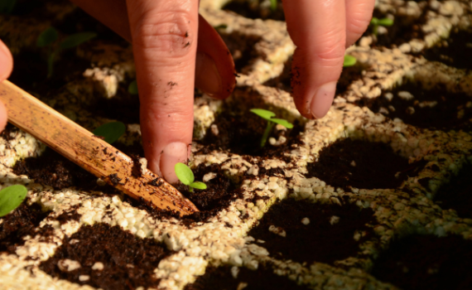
Tell me if the sprout in soil seen at x=62, y=45 would slide into a 4 centimeters opening without touching the sides. Yes.
Please tell me how long the seedling leaf seen at x=76, y=40 is. About 1.4 centimeters.
